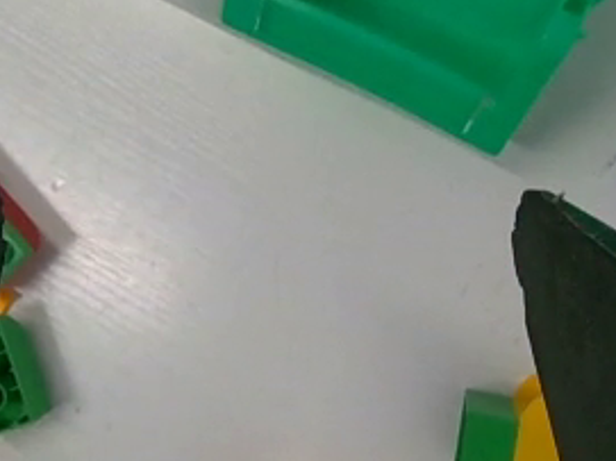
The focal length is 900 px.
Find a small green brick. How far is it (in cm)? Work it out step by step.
Location: (487, 414)
Endpoints: (457, 441), (513, 449)
Size in the image = √((513 − 457)² + (449 − 441)²) = 57 px
Actual size ≈ 2.1 cm
Distance from the camera = focal length × actual size / size in the image = 900 × 2.1 / 57 = 33.2 cm
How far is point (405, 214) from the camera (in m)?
0.371
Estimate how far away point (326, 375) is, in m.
0.373
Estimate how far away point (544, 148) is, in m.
0.362
